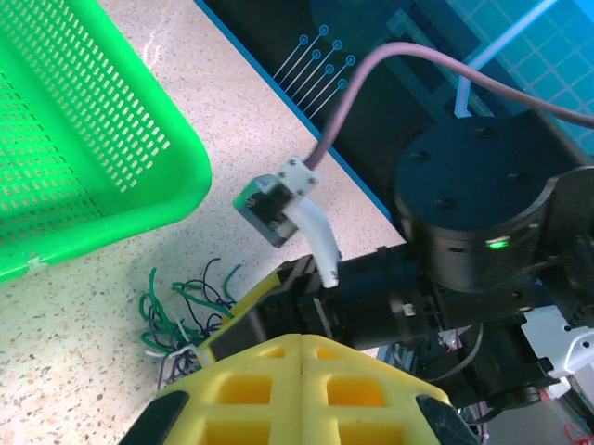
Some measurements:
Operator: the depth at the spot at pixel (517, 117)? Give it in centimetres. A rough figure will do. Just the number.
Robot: 14
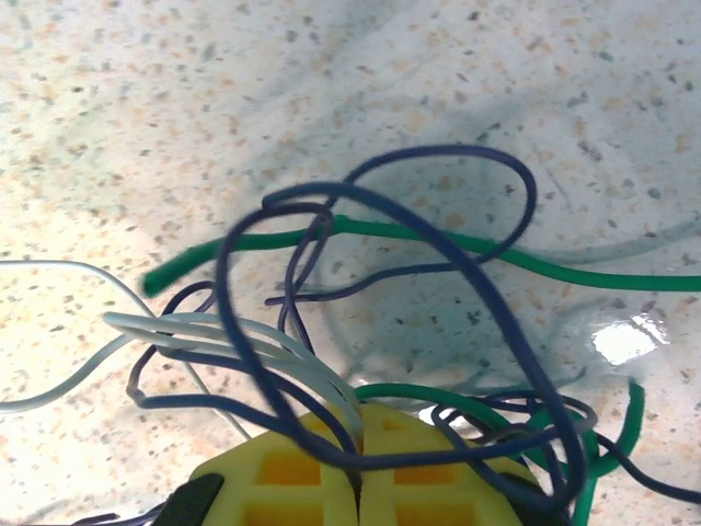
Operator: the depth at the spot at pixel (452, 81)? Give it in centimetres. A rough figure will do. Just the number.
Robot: 9
